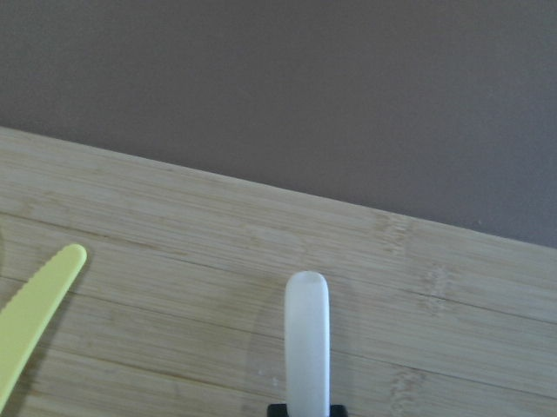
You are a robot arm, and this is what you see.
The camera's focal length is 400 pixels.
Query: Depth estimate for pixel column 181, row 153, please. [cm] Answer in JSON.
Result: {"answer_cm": 20}
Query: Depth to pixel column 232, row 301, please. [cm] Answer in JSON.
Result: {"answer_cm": 17}
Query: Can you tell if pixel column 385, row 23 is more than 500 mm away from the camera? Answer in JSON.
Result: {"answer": false}
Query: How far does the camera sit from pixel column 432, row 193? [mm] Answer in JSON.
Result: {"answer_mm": 200}
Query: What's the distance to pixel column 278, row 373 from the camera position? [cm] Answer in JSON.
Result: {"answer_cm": 16}
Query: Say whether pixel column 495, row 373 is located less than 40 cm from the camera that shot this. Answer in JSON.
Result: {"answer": true}
